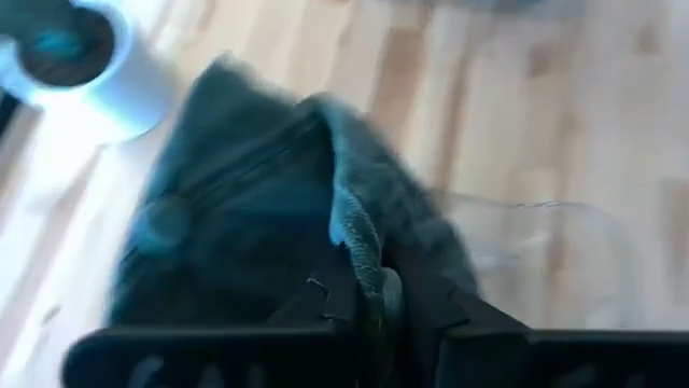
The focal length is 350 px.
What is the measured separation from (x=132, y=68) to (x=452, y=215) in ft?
0.946

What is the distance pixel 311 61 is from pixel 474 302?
32.1cm

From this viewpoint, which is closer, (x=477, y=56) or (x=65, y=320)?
(x=65, y=320)

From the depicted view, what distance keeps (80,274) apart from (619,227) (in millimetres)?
463

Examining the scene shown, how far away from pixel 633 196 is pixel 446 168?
16.9 cm

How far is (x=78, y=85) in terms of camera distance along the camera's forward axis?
0.250 m

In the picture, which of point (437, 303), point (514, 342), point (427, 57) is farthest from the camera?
point (427, 57)

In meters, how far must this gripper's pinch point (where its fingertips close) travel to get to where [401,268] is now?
0.027

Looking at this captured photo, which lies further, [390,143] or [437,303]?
[390,143]

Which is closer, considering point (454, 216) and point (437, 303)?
point (437, 303)

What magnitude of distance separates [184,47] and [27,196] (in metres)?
0.196

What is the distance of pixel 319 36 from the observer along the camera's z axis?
13.81 inches

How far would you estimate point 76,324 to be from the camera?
278mm

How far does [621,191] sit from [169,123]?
0.419 meters

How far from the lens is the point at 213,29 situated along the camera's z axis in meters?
0.352

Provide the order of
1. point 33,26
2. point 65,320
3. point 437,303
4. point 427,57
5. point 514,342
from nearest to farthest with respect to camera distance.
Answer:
point 514,342 < point 437,303 < point 33,26 < point 65,320 < point 427,57

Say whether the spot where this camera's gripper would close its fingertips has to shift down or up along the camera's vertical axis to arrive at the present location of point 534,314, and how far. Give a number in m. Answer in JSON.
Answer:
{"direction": "down", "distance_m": 0.076}

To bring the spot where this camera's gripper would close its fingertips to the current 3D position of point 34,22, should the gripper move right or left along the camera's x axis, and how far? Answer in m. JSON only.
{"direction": "left", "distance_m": 0.215}

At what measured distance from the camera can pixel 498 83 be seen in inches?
13.33

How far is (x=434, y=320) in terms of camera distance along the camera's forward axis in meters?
0.061

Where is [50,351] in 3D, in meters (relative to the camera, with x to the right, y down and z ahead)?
(-0.235, 0.122, 0.273)

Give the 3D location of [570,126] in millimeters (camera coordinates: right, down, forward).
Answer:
(211, -66, 327)

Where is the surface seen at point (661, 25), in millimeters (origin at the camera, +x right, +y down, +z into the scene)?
(325, -177, 358)

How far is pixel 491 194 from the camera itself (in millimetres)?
309

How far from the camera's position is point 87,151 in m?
0.316

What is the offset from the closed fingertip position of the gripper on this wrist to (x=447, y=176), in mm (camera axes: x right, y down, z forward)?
(80, -38, 203)

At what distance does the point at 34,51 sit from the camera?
0.240m
